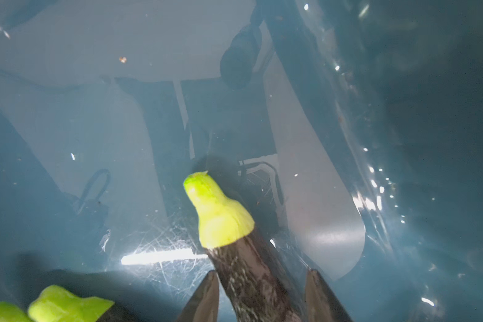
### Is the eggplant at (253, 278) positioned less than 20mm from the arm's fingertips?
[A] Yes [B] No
A

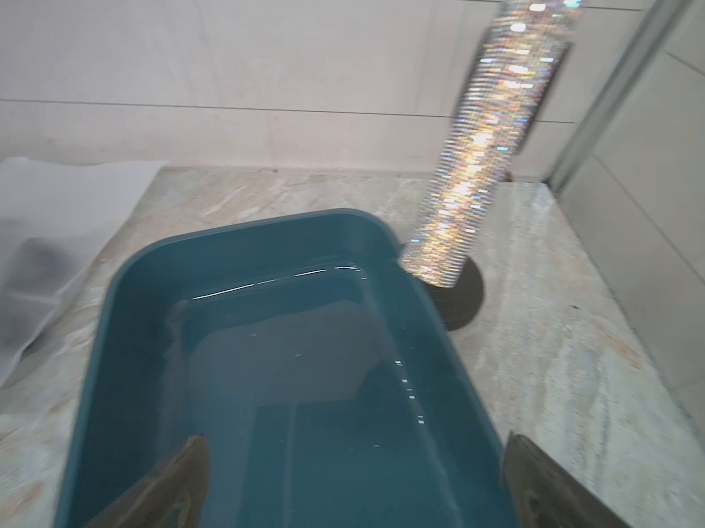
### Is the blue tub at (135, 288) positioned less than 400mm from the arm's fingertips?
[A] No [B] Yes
B

